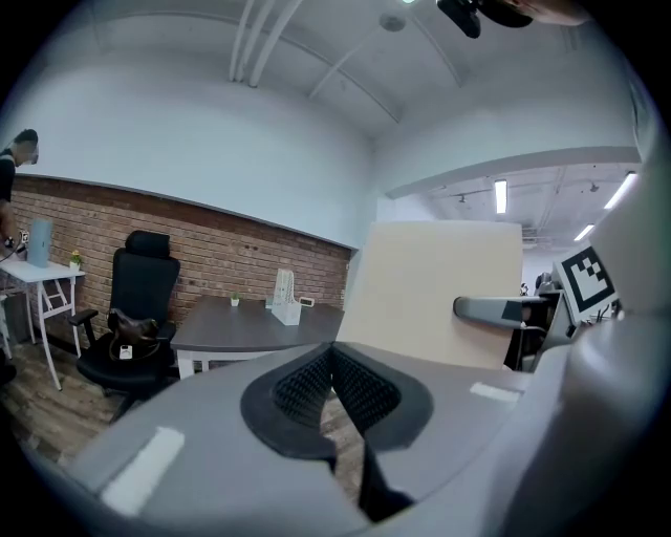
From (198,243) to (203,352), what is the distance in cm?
92.6

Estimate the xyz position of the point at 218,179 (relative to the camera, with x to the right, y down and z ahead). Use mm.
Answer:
(-854, -638, 923)

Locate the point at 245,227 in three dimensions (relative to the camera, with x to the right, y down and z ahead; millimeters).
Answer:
(-734, -326, 1186)

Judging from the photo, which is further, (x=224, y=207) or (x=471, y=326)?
(x=224, y=207)

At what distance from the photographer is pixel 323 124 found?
1467 mm

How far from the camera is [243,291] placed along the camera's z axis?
1.192m

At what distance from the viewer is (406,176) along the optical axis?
1.596 metres

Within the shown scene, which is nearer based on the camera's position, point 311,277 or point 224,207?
point 224,207

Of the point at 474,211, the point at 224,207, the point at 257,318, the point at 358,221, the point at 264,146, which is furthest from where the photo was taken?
the point at 474,211

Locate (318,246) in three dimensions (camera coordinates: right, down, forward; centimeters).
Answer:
(-17.3, -20.2, 161.6)

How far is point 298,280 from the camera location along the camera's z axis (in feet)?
4.899

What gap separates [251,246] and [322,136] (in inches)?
55.62

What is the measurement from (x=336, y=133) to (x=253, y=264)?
1.766 meters

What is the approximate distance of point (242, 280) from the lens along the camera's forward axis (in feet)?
3.889

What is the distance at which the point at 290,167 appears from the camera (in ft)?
4.169

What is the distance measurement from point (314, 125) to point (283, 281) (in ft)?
5.621

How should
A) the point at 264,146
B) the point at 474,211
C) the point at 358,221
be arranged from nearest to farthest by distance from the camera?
the point at 264,146, the point at 358,221, the point at 474,211

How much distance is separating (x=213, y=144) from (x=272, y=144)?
0.498 m

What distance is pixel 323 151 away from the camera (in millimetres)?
1476

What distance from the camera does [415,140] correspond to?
153.9 cm

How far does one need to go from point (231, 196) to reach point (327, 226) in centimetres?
87.9

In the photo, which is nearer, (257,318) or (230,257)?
(257,318)

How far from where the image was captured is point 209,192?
893 millimetres
